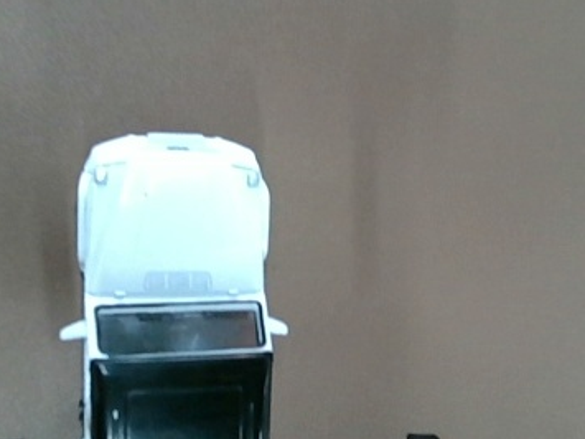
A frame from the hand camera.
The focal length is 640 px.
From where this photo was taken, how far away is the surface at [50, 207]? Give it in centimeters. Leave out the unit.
18.2
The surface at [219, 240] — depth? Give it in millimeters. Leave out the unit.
164
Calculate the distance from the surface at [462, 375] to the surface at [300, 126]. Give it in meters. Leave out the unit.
0.104
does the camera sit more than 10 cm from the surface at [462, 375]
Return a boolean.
True
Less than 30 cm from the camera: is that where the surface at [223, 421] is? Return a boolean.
True
